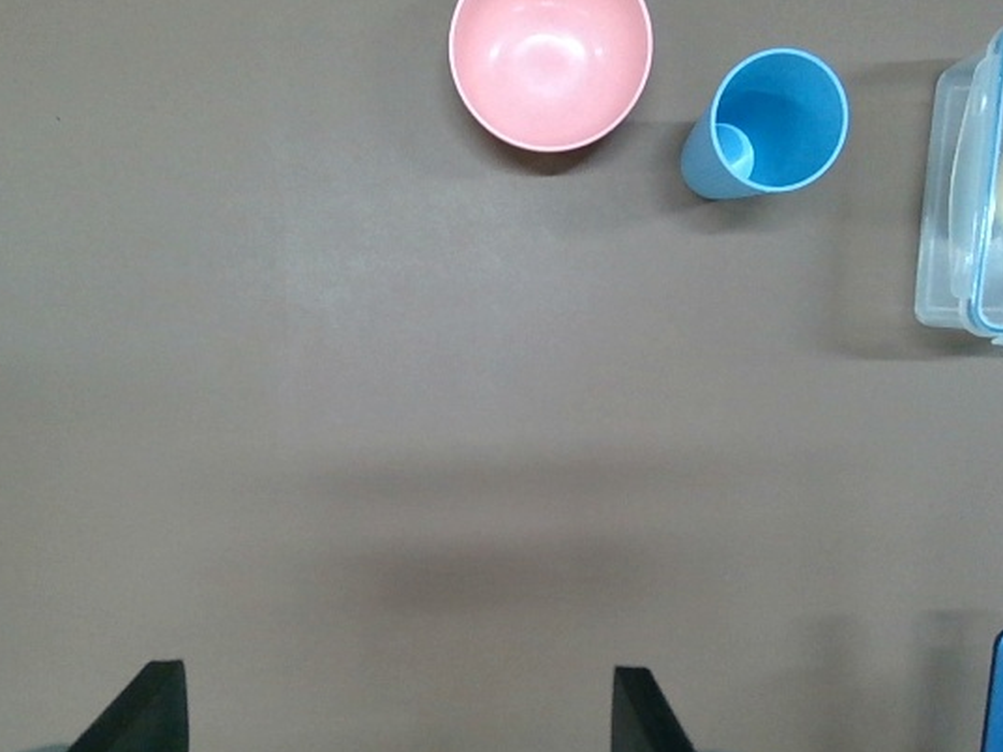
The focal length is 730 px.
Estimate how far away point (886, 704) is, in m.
0.587
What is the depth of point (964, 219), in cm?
48.5
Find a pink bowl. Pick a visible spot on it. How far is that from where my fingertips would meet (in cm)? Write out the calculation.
Where the fingertips would meet: at (406, 681), depth ≈ 16.4 cm
Pink bowl: at (551, 42), depth ≈ 51.3 cm
Forward = object depth - fingertip depth = 51.3 - 16.4 = 34.9 cm
Right of the fingertips ≈ 8.0 cm
Down from the fingertips ≈ -32.8 cm
Total distance = √(forward² + right² + down²) = √(34.9² + 8.0² + (-32.8)²) = 48.6 cm
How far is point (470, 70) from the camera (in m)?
0.501
